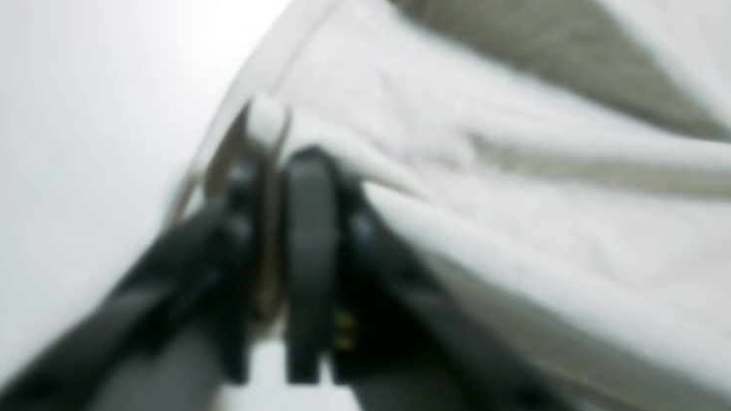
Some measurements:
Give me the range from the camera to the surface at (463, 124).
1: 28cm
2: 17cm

2

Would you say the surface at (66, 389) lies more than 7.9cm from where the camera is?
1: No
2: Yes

1

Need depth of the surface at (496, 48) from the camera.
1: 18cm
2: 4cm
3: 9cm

1

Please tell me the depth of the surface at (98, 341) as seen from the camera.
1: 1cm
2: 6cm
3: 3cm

2

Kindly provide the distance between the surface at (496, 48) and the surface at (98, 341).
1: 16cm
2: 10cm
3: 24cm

1

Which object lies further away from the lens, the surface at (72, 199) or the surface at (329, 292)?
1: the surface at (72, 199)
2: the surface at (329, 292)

1

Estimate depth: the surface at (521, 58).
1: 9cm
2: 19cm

2

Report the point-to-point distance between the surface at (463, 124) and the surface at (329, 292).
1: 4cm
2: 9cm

2

